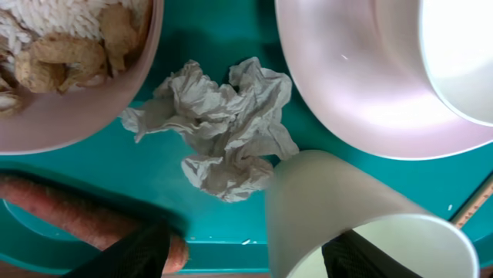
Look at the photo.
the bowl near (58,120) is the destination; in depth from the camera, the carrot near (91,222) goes closer
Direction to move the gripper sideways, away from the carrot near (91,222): right.
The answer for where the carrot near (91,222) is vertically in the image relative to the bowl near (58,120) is down.
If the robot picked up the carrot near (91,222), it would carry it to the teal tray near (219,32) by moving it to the right in the frame.
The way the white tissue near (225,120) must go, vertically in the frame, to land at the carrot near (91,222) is down.
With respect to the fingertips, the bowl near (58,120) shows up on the left side of the frame.
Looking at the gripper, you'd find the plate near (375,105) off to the right in this shot.
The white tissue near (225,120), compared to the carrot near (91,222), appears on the right side in the image.
